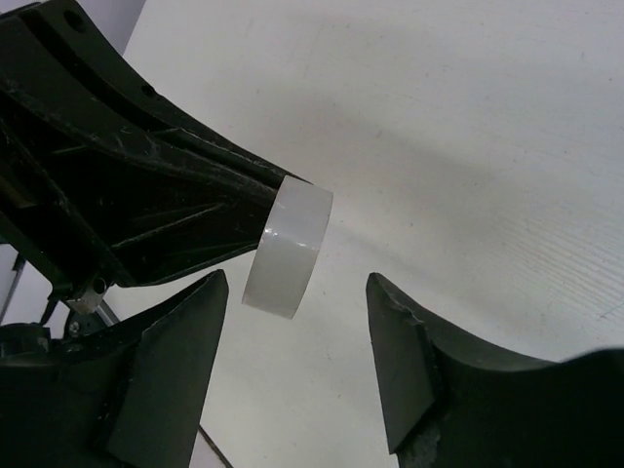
what depth is the surface at (562, 94) at
I need it in cm. Number only.
Answer: 27.2
what depth is the surface at (117, 410) at
I need it in cm. Number only.
Answer: 6.5
what depth is the surface at (435, 189) at
I need it in cm. Number only.
Answer: 31.1
what depth is the surface at (479, 323) at
I need it in cm. Number only.
Answer: 28.0
what depth is the surface at (162, 112) at
I need it in cm. Number only.
Answer: 14.5
